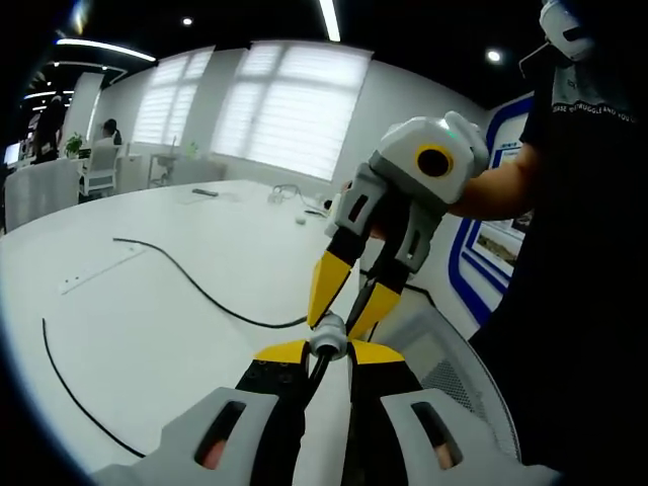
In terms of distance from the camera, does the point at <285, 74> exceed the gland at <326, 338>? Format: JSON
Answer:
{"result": true}
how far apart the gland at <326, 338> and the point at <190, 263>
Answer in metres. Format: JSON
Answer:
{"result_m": 0.492}
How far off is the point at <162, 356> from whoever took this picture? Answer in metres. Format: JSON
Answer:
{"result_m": 0.215}
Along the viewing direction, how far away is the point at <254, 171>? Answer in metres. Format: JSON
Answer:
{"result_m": 2.397}
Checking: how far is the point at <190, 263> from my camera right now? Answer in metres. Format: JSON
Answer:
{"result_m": 0.461}
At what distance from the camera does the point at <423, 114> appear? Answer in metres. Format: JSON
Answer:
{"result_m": 1.861}
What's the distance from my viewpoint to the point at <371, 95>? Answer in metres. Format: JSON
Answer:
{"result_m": 1.914}
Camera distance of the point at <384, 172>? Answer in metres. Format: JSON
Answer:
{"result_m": 0.161}
